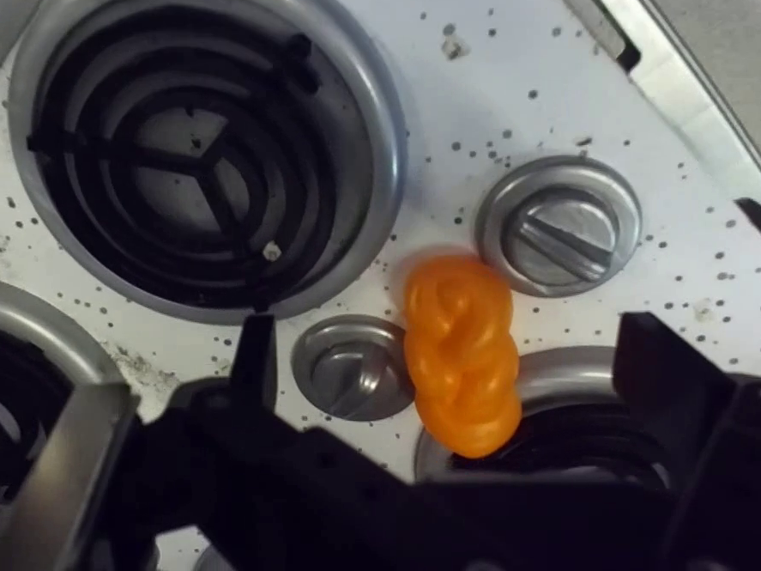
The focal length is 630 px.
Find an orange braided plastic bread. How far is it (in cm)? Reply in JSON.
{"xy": [462, 355], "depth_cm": 21.4}
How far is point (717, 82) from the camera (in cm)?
75.9
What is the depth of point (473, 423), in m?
0.22
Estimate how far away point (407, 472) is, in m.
0.29
